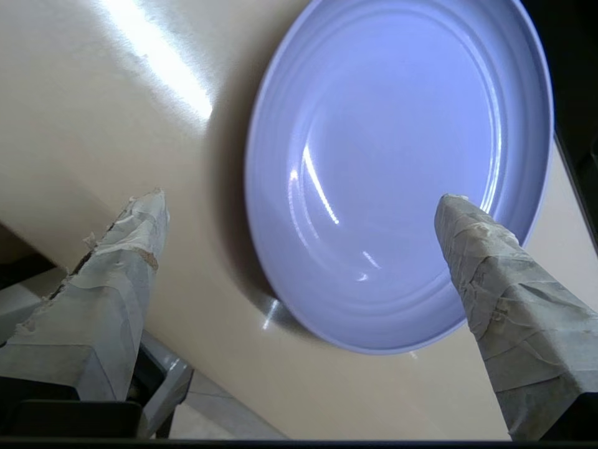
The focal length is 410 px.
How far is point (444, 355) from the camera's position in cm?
28.9

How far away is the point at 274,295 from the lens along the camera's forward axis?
0.210m

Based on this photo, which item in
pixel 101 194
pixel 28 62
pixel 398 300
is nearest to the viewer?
pixel 28 62

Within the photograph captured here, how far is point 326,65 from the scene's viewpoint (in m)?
0.185

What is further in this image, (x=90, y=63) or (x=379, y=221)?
(x=379, y=221)

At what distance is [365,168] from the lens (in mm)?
212

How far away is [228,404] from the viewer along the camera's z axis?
21.1 cm

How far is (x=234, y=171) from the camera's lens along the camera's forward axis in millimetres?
186

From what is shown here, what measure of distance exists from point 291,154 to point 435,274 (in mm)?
123

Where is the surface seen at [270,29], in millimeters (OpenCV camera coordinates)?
(-13, -86, 180)

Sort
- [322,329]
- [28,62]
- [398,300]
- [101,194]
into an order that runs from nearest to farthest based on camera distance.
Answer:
1. [28,62]
2. [101,194]
3. [322,329]
4. [398,300]

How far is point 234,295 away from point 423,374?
159 millimetres

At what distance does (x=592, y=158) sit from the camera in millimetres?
325

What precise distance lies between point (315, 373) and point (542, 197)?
16.9 centimetres

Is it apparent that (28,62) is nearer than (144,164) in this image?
Yes

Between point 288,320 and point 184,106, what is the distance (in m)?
0.120

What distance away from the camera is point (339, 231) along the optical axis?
8.33 inches

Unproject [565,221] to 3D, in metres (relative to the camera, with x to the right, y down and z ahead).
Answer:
(0.206, -0.002, 0.329)

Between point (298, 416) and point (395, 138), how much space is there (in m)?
0.166

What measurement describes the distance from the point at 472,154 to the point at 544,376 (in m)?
0.188

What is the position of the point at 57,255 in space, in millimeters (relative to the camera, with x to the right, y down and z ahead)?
(-97, 13, 157)

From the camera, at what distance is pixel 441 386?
0.967 ft

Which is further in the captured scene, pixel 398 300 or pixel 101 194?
pixel 398 300
